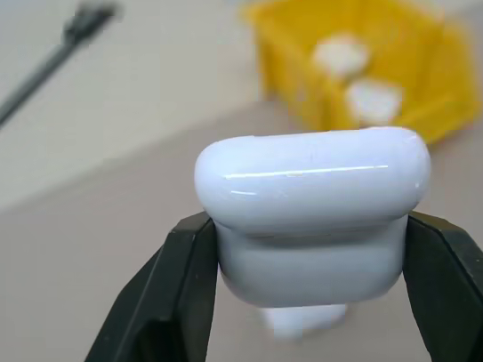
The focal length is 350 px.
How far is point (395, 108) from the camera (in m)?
0.271
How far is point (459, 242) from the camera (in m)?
0.074
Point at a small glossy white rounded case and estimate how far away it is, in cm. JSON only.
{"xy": [308, 209], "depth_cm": 7.5}
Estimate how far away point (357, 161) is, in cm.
7.4
